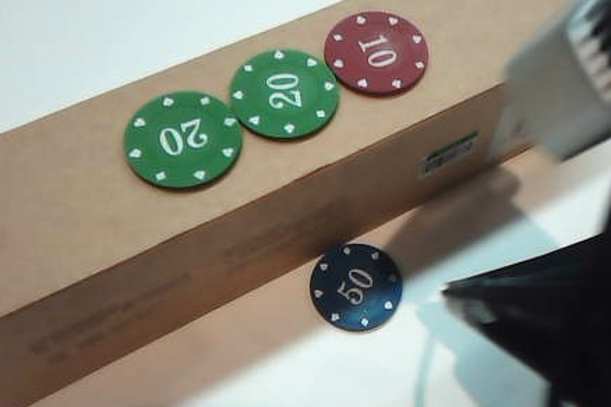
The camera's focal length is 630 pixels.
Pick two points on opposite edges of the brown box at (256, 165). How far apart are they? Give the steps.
Real span: about 9.1 cm
Edges: (211, 52), (297, 267)
Span in pixels = sqrt((297 - 211)^2 + (267 - 52)^2) = 232 px
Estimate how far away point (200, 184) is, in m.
0.208
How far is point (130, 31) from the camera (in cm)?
32.1
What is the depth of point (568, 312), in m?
0.171
